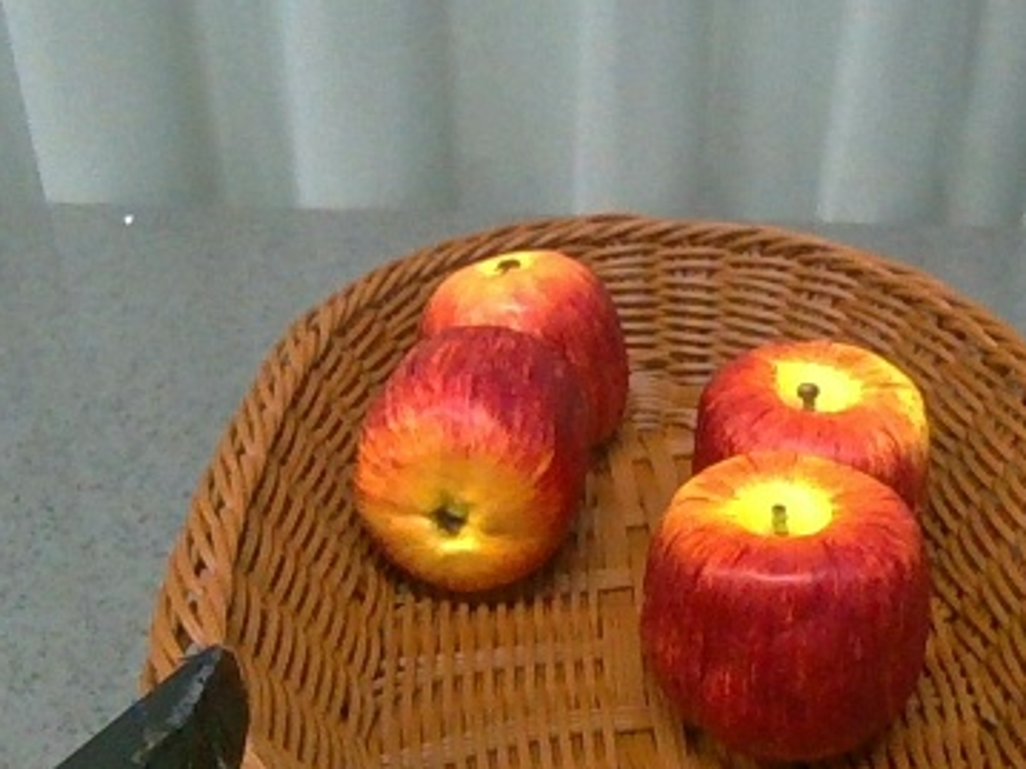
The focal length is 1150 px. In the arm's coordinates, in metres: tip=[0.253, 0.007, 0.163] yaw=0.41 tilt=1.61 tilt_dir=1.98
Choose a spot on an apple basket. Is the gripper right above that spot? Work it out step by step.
Apple basket: pixel (264, 584)
Where the gripper would land: below the picture
Gap right in the picture ≈ -0.086 m
Gap up in the picture ≈ 0.143 m
Picture right, in the arm's axes = (cos(yaw), sin(yaw)) = (cos(0.41), sin(0.41)) = (0.917, 0.399)
Picture up, in the arm's axes = (-sin(yaw), cos(yaw)) = (-0.399, 0.917)
Move = gap right * picture right + gap up * picture up = -0.086 * (0.917, 0.399) + 0.143 * (-0.399, 0.917) = (-0.136, 0.097) m
New position = tip + move = (0.253, 0.007) + (-0.136, 0.097) = (0.117, 0.104) m
Length of the move = sqrt((-0.136)^2 + 0.097^2) = 0.167 m
Lined up (within 0.02 m)? 0.167 >= 0.02, so no
